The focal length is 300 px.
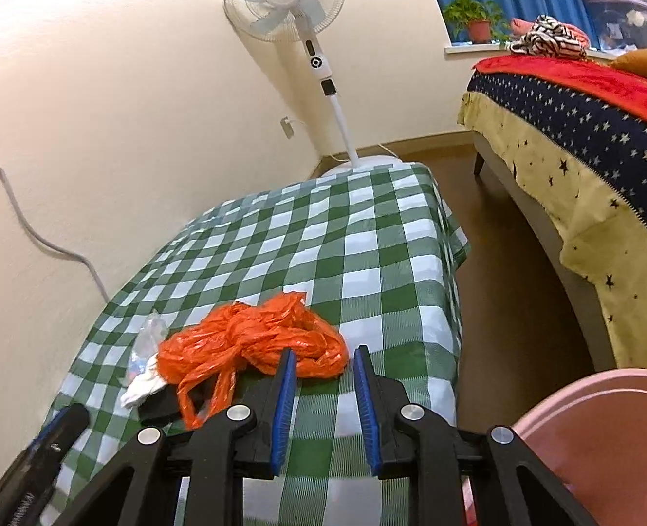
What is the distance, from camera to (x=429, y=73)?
1.115m

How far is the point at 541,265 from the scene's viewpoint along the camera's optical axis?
639 mm

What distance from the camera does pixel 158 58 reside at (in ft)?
1.699

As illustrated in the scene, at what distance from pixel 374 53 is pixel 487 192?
2.574 ft

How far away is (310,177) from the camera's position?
1349 mm

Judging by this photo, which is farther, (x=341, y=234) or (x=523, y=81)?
(x=523, y=81)

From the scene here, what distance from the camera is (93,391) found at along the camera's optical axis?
0.251 m

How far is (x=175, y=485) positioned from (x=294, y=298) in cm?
17.2

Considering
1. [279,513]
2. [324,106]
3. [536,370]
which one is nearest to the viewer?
[279,513]

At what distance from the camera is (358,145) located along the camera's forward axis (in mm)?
1404

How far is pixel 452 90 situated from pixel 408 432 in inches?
58.98

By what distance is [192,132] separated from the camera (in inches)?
25.19

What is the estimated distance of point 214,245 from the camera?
44.7 centimetres

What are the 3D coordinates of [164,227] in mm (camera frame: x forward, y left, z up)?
(542, 320, 76)

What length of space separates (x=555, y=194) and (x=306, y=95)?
124.0 cm

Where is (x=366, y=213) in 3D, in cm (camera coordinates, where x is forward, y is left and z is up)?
(34.0, -4.9, 5.7)

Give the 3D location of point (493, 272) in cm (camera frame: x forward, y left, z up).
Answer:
(69.5, -44.6, -1.8)

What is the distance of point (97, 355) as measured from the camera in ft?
0.979

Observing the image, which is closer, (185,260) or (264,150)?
(185,260)

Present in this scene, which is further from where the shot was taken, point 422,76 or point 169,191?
point 422,76

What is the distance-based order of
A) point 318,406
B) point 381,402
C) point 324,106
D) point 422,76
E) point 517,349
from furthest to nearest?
point 324,106
point 422,76
point 517,349
point 318,406
point 381,402

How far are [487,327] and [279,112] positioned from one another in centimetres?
108.1

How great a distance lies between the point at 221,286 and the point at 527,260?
74.9 centimetres
